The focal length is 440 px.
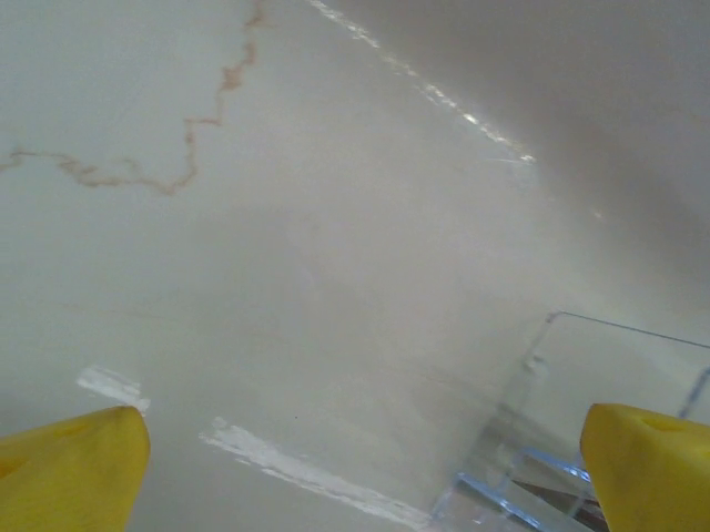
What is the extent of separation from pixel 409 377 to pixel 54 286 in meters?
0.129

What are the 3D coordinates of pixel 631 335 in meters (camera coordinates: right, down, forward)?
(0.126, 0.032, 0.197)

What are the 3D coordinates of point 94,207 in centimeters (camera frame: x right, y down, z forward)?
(-8.5, -1.9, 14.2)

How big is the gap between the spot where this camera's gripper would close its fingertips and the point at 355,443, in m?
0.083

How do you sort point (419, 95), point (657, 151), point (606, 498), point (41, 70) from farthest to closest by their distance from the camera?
point (657, 151)
point (419, 95)
point (41, 70)
point (606, 498)

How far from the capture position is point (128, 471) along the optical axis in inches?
3.46

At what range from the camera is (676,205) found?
0.198 metres

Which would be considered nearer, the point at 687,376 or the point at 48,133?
the point at 48,133

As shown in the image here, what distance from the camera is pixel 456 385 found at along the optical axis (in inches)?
6.97

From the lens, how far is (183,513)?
0.509ft

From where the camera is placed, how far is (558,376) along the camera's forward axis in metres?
0.189

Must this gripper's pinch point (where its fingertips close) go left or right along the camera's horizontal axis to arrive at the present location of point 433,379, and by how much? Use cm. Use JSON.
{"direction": "right", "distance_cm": 3.0}

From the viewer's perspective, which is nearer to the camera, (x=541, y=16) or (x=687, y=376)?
(x=541, y=16)

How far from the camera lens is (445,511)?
0.180 metres

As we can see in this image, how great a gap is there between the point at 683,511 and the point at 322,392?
11.7 cm

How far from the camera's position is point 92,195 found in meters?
0.142

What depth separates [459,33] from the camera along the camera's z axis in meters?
0.168

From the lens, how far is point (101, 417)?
8.5cm

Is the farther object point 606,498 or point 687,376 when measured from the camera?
point 687,376

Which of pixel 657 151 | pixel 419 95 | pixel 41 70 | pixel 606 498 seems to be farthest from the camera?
pixel 657 151

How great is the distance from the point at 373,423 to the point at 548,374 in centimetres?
8.0

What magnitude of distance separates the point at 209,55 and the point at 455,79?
0.091 m

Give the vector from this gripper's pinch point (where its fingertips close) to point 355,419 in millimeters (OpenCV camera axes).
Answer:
(-2, 25, 74)

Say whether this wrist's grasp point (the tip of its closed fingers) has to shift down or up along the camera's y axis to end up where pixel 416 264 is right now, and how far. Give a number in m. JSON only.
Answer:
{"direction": "up", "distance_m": 0.035}

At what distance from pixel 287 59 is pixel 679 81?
17.4 centimetres

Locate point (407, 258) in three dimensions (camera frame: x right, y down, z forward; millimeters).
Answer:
(20, -3, 169)
